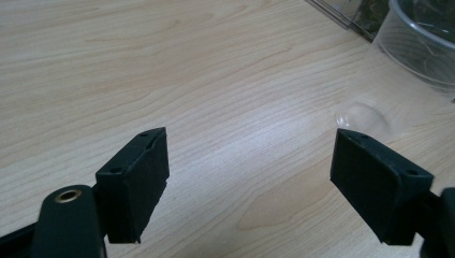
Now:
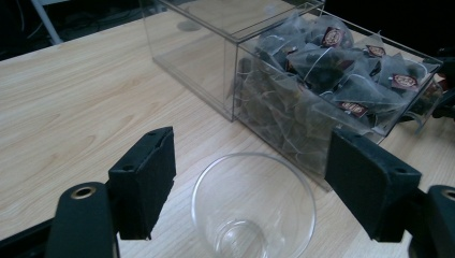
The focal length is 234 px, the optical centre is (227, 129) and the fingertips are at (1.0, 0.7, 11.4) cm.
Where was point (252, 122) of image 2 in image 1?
[374, 27]
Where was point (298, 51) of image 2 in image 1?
out of view
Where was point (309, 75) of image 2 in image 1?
out of view
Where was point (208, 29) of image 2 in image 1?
out of view
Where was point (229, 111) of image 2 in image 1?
[347, 18]
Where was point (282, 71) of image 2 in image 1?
out of view
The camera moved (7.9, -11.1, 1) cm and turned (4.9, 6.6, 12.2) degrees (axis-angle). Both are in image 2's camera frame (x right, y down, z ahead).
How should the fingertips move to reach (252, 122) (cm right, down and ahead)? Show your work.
Same point in image 1: (374, 27)
Lens distortion: small
Without the rotation = (374, 27) rotated by (-4.9, -6.6, -12.2) degrees = (315, 32)
Parallax in y = 32 − 122 = -90 px
Pixels from centre = 32 − 129 = -97 px
Depth = (focal length × move down − pixels from centre × move ahead) / parallax = (234 × (-11.1) − (-97) × 1) / (-90) = (-2597.4 − (-97)) / (-90) = -2500.4 / (-90) = 27.8 cm
Right of the camera = (x − centre x) × depth / focal length = (252 − 227) × 27.8 / 234 = 3.0 cm
Down from the camera = (y − centre y) × depth / focal length = (122 − 129) × 27.8 / 234 = -0.8 cm
Offset = (right, down, depth) − fingertips = (3.0, -0.8, 27.8) − (1.0, 0.7, 11.4) = (2.0, -1.5, 16.4) cm
If I closed now, would that point be between the fingertips? no
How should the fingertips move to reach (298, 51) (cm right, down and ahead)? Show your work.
Same point in image 1: out of view, so can't triangulate
Estimated depth ≈ 22.2 cm
Right of the camera = (x − centre x) × depth / focal length = (298 − 227) × 22.2 / 234 = 6.7 cm
Down from the camera = (y − centre y) × depth / focal length = (51 − 129) × 22.2 / 234 = -7.4 cm
Offset = (right, down, depth) − fingertips = (6.7, -7.4, 22.2) − (1.0, 0.7, 11.4) = (5.7, -8.1, 10.8) cm
If I closed now, would that point be between the fingertips? no
